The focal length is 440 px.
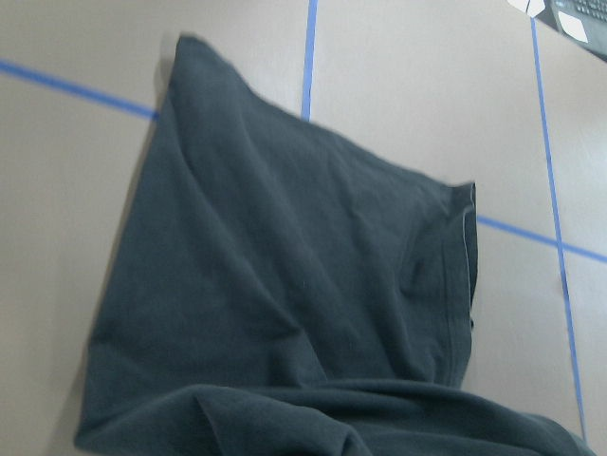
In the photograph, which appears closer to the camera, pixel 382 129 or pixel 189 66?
pixel 189 66

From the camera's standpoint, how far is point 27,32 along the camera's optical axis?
34.5cm

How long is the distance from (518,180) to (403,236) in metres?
0.235

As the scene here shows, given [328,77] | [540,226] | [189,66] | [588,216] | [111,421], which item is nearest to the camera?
[111,421]

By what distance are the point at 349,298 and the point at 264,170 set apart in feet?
0.469

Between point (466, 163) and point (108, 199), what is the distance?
0.418 m

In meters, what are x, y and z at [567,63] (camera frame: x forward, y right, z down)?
(0.751, 0.451, -0.286)

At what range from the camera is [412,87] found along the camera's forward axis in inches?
21.46

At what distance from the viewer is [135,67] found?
379 mm

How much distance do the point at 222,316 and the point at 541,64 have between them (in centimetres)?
66.4

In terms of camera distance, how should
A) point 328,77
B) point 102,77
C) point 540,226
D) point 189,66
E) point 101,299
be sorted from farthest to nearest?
1. point 540,226
2. point 328,77
3. point 189,66
4. point 102,77
5. point 101,299

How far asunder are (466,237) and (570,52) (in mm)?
499

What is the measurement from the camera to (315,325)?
38.3 centimetres

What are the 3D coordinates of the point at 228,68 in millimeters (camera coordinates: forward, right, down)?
(412, -71, -151)

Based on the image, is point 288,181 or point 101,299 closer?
point 101,299

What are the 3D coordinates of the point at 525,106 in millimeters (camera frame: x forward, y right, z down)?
(654, 329, -183)

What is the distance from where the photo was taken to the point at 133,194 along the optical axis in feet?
1.146

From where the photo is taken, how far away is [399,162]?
0.500 meters

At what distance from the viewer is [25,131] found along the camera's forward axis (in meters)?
0.325

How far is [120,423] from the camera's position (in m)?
0.291

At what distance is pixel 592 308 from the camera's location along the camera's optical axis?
0.593m

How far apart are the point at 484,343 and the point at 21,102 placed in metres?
0.491

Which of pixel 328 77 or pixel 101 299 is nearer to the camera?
pixel 101 299
